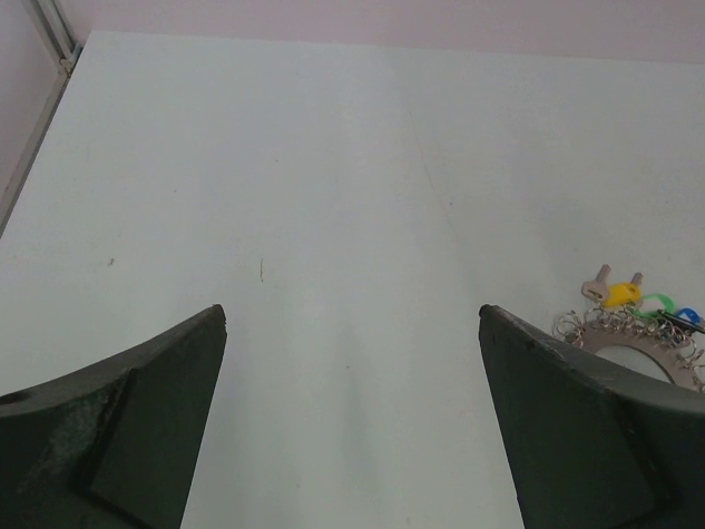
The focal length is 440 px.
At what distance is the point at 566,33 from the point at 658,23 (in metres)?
0.136

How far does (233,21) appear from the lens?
61.3 centimetres

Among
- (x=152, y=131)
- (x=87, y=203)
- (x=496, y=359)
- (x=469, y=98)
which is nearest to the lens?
(x=496, y=359)

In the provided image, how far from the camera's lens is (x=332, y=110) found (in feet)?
1.842

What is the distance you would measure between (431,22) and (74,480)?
69.6cm

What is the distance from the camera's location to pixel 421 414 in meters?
0.362

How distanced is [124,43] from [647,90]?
0.765 meters

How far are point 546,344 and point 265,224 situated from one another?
37.9 cm

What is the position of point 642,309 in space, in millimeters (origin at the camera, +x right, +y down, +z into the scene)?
(298, 46, 440)

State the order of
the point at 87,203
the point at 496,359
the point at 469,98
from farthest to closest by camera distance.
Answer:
the point at 469,98 > the point at 87,203 > the point at 496,359

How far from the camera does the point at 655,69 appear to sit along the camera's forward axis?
682mm

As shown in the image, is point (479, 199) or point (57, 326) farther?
point (479, 199)

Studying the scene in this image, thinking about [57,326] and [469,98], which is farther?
[469,98]

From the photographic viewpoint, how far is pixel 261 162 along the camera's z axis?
0.503m

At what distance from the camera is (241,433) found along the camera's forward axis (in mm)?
342

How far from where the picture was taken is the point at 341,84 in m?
0.592

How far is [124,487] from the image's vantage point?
0.086m

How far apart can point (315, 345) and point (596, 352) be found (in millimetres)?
266

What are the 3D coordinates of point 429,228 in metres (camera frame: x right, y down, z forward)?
(0.083, -0.039, 0.472)

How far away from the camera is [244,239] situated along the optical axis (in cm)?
44.3

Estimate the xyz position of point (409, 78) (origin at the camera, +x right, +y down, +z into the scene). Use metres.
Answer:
(0.080, -0.263, 0.613)

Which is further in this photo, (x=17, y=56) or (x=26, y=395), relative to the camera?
(x=17, y=56)

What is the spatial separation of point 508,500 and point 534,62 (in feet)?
2.008
